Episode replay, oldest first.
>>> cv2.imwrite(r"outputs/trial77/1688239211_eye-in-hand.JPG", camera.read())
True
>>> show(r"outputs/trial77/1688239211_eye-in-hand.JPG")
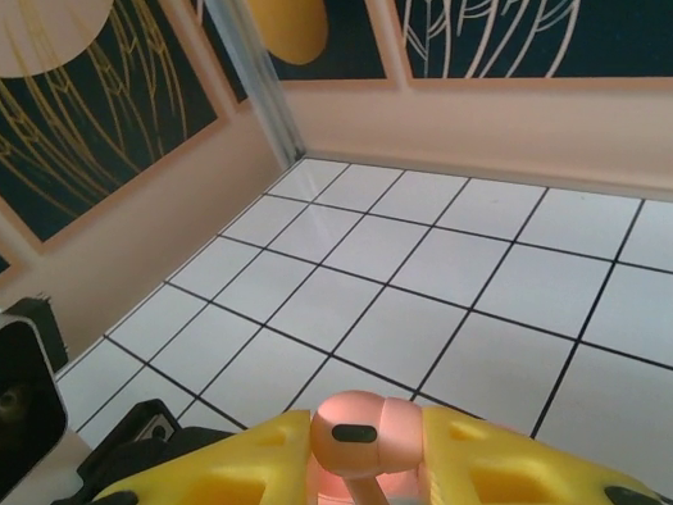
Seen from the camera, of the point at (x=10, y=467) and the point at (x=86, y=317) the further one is the point at (x=86, y=317).
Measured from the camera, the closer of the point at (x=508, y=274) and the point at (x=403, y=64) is the point at (x=508, y=274).
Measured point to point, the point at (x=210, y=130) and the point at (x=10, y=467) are seventy-one centimetres apart.
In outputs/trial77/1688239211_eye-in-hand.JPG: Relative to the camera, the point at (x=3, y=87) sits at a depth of fifty-eight centimetres.
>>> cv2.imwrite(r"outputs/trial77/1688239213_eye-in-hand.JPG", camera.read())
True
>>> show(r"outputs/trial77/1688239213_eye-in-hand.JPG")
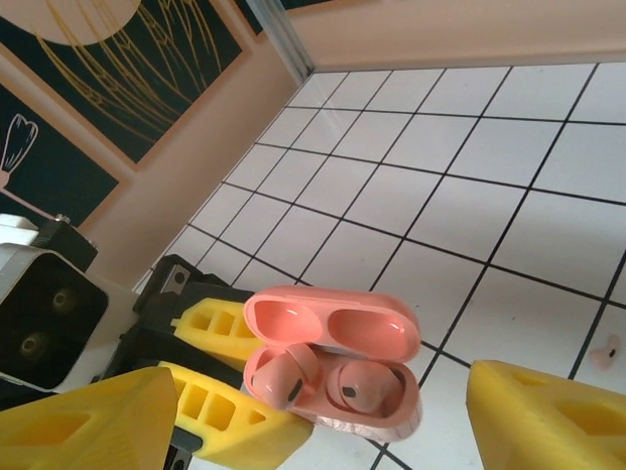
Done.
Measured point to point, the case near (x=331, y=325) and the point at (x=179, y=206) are seventy centimetres apart.
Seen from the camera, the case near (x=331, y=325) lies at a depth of thirteen centimetres.
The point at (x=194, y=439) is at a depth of fourteen centimetres.
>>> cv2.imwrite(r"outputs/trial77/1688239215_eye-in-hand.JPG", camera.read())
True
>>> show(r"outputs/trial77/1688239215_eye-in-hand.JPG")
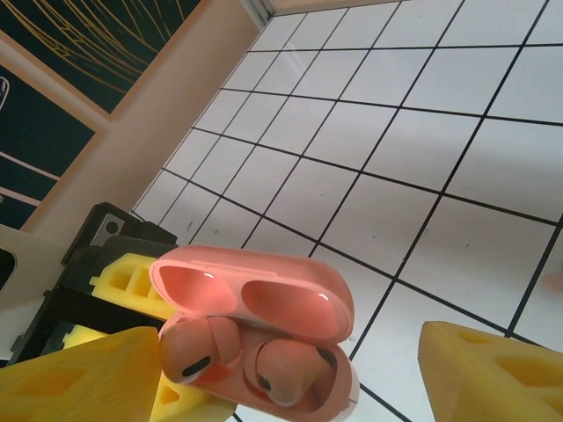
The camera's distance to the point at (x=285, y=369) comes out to eight centimetres.
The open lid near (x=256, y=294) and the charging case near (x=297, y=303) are one centimetre apart.
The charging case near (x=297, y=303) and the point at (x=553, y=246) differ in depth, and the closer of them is the charging case near (x=297, y=303).
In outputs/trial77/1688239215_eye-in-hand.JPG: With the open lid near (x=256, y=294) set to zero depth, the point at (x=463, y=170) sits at twenty-six centimetres.
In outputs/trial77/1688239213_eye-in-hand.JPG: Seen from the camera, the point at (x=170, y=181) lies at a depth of seventy-five centimetres.
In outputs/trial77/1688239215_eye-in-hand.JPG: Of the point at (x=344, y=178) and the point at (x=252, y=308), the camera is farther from the point at (x=344, y=178).
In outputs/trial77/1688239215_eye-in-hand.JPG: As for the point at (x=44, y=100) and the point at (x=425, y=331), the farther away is the point at (x=44, y=100).
